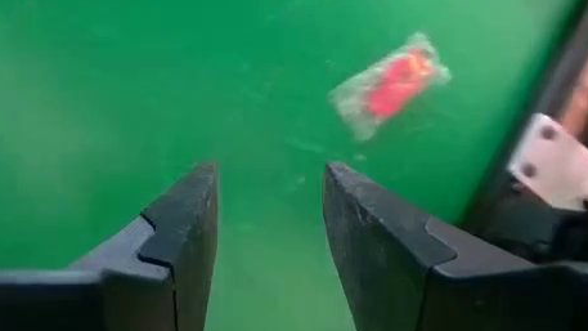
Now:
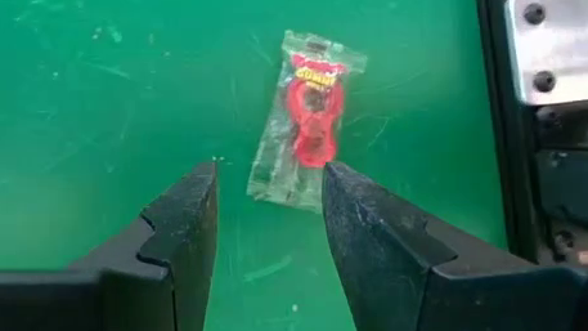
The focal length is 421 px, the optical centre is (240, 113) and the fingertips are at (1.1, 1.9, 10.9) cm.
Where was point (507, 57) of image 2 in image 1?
[516, 144]
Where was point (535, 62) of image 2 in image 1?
[531, 158]
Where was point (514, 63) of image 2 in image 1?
[520, 147]
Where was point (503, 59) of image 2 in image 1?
[513, 144]
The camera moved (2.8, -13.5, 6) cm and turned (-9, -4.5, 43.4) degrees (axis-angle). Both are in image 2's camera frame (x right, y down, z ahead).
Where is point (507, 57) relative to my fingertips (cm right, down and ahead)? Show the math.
Same point in image 1: (516, 144)
Lens distortion: small
With the camera's turn undone = (516, 144) rotated by (9, 4.5, -43.4) degrees = (490, -147)
Parallax in y = -147 - 57 = -204 px
Pixels from centre = -147 - 113 = -260 px
Depth = (focal length * move down - pixels from centre * move ahead) / parallax = (421 * (-13.5) - (-260) * 6) / (-204) = (-5683.5 - (-1560)) / (-204) = -4123.5 / (-204) = 20.2 cm
Right of the camera ~ 13.0 cm
Down from the camera ~ -2.7 cm
From the fingertips = (right, down, depth) - fingertips = (13.0, -2.7, 20.2) - (1.1, 1.9, 10.9) = (11.9, -4.6, 9.3) cm
Would the fingertips close on that exact spot? no
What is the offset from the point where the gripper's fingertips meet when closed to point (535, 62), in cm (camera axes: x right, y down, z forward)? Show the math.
Same point in image 1: (531, 158)
Lens distortion: small
With the camera's turn undone = (531, 158) rotated by (9, 4.5, -43.4) degrees = (513, -147)
Parallax in y = -147 - 62 = -209 px
Pixels from centre = -147 - 113 = -260 px
Depth = (focal length * move down - pixels from centre * move ahead) / parallax = (421 * (-13.5) - (-260) * 6) / (-209) = (-5683.5 - (-1560)) / (-209) = -4123.5 / (-209) = 19.7 cm
Right of the camera ~ 14.0 cm
Down from the camera ~ -2.4 cm
From the fingertips = (right, down, depth) - fingertips = (14.0, -2.4, 19.7) - (1.1, 1.9, 10.9) = (12.9, -4.3, 8.8) cm
Would the fingertips close on that exact spot? no
